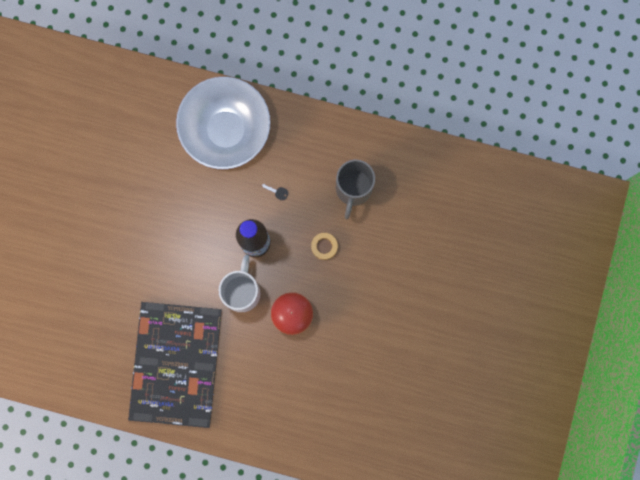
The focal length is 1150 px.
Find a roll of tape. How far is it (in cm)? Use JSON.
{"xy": [319, 238], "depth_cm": 226.8}
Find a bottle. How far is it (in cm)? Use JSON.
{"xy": [253, 238], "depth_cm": 209.1}
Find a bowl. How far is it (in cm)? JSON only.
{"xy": [223, 122], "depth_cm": 230.9}
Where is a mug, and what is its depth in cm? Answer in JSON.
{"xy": [354, 183], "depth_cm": 229.5}
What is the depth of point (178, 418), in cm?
223.6
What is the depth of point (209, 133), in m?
2.31
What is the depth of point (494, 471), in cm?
223.8
